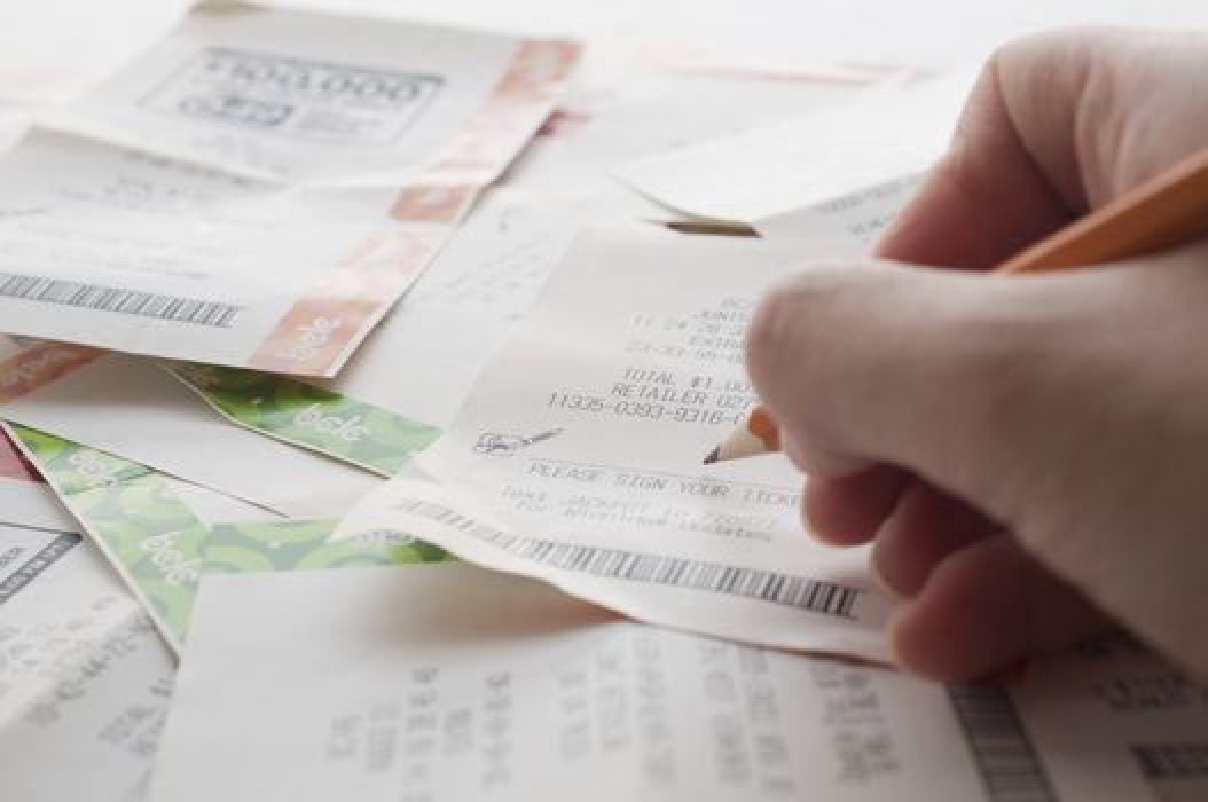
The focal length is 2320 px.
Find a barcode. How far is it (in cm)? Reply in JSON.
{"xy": [656, 569], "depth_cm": 32.3}
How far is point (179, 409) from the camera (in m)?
0.381
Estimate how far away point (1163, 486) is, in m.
0.264
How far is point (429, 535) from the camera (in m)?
0.328
